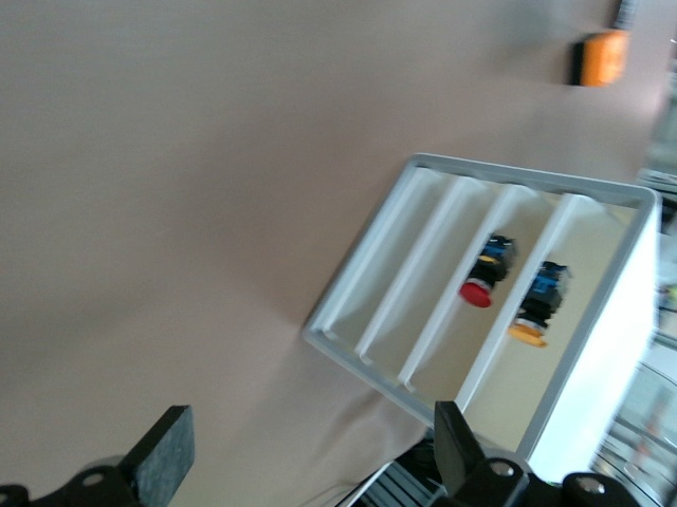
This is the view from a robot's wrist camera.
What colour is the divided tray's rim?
The tray's rim is grey.
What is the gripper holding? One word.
Nothing
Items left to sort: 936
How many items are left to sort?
936 items
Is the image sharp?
No, it's somewhat blurry.
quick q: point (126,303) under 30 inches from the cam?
yes
